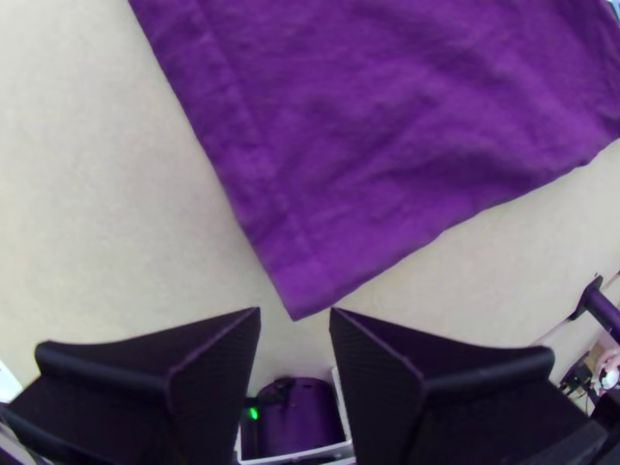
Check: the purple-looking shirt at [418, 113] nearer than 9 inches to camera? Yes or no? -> Yes.
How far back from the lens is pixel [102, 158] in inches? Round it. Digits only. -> 4
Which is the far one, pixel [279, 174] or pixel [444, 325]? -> pixel [444, 325]
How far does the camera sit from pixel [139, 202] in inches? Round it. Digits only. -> 4
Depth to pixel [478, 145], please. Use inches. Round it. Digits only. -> 5
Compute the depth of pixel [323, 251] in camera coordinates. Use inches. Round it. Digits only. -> 5
